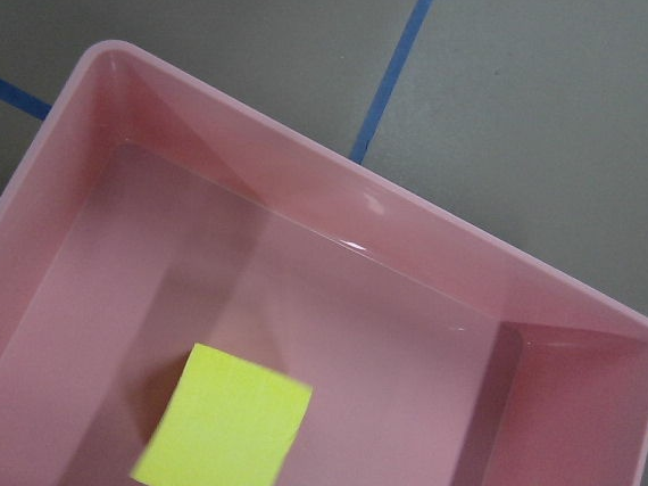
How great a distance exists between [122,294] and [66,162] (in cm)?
8.4

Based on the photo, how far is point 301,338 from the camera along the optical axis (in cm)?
32.1

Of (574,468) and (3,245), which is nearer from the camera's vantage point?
(3,245)

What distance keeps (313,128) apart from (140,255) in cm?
13.5

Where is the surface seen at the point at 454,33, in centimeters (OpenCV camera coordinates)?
(9.5, -15.2, 38.4)

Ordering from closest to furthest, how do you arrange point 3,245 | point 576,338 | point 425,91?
point 3,245 < point 576,338 < point 425,91

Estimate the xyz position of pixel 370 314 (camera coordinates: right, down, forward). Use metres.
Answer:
(0.029, 0.046, 0.337)

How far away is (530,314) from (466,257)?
8.4cm

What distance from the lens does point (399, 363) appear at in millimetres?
341

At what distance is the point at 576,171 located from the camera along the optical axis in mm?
409

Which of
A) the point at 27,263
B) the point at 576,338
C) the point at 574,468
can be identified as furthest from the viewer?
the point at 576,338

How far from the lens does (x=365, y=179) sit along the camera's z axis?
9.47 inches

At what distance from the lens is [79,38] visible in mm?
299

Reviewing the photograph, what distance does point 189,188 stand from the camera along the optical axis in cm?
30.8

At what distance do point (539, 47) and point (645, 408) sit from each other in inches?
10.55

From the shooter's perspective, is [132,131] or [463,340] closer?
[132,131]

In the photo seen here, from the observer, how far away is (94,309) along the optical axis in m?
0.28

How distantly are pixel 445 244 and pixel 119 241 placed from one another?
0.18 metres

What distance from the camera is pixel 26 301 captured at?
269 mm

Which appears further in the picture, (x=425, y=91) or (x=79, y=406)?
(x=425, y=91)

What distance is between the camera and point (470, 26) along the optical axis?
0.39m

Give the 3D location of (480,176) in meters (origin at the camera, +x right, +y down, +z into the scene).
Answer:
(0.111, -0.047, 0.379)

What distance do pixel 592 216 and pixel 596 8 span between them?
173 millimetres
